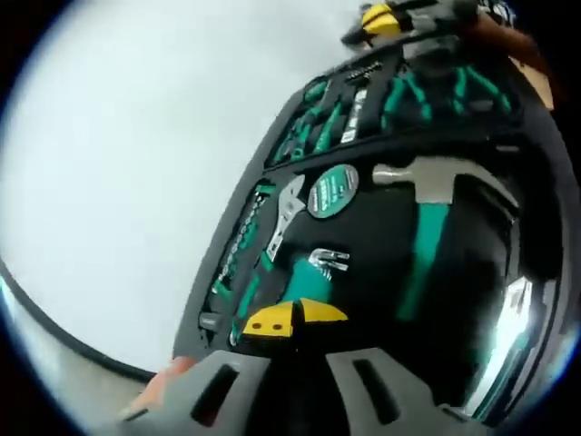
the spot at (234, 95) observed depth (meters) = 0.52
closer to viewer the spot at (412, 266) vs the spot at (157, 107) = spot at (412, 266)
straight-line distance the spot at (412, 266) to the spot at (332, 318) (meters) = 0.05
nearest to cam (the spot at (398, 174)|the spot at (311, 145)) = spot at (398, 174)
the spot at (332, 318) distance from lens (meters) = 0.08
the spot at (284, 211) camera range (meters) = 0.21
